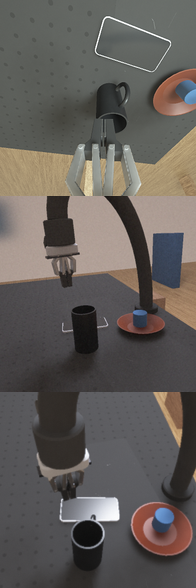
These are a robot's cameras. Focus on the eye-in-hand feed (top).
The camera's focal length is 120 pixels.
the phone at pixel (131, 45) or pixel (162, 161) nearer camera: phone at pixel (131, 45)
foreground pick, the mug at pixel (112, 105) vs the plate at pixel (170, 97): mug
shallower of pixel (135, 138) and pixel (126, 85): pixel (126, 85)
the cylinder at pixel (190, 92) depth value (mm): 265
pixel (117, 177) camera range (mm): 2444
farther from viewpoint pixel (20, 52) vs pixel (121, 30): pixel (20, 52)
